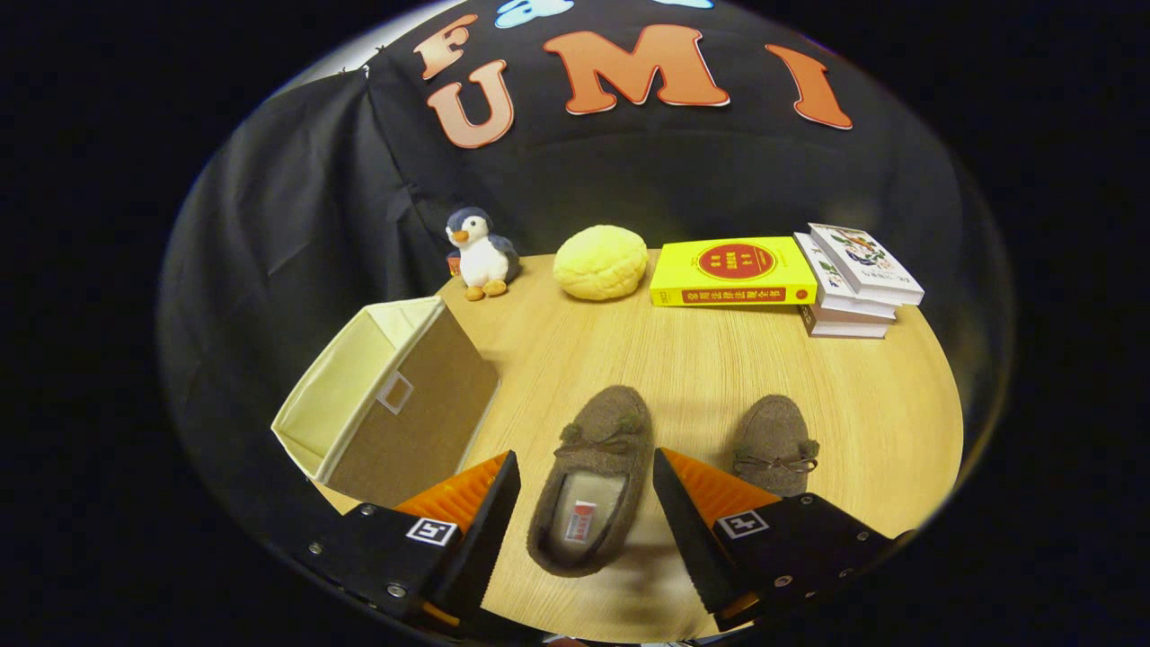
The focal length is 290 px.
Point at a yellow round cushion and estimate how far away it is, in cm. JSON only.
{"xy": [601, 262], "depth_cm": 45.0}
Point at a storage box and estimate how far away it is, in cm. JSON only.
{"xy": [394, 401], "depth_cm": 22.4}
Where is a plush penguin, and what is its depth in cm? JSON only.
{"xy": [482, 254], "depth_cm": 57.2}
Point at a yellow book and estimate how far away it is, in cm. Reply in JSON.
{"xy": [733, 270], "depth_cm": 41.5}
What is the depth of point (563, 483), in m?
0.208
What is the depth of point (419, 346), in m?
0.261
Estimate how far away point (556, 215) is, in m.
0.733
